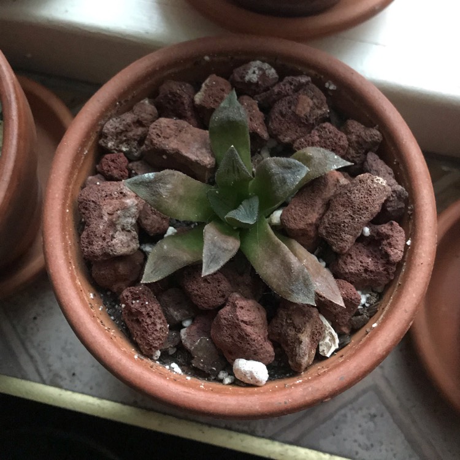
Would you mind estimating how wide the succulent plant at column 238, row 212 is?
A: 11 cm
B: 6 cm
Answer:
B
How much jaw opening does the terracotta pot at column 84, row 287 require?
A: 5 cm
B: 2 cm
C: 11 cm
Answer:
C
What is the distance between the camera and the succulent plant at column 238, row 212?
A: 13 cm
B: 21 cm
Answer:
B
